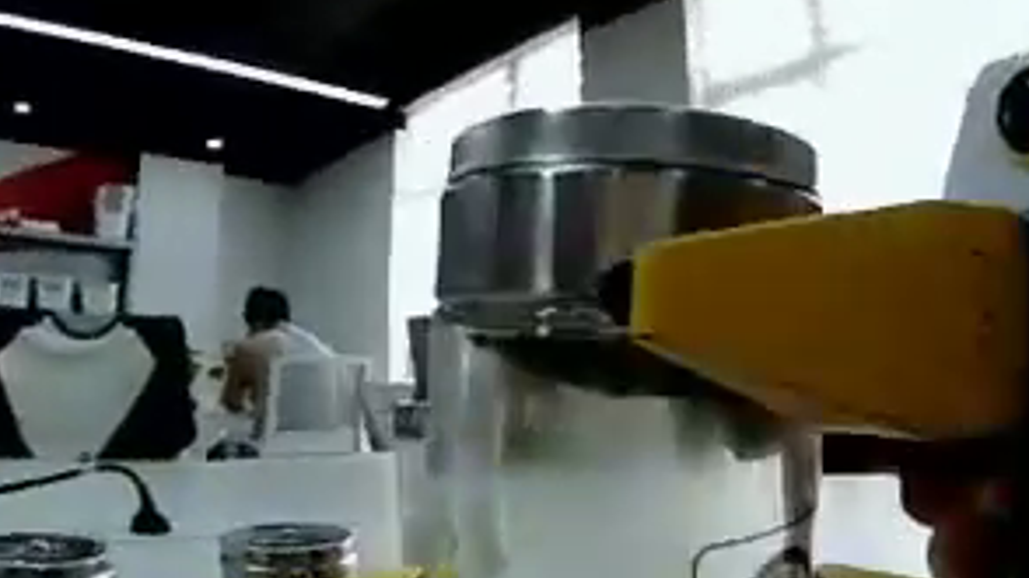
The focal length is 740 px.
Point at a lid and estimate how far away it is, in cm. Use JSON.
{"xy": [635, 134], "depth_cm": 8.7}
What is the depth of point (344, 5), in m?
3.70
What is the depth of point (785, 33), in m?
2.81
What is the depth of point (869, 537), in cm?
52.2
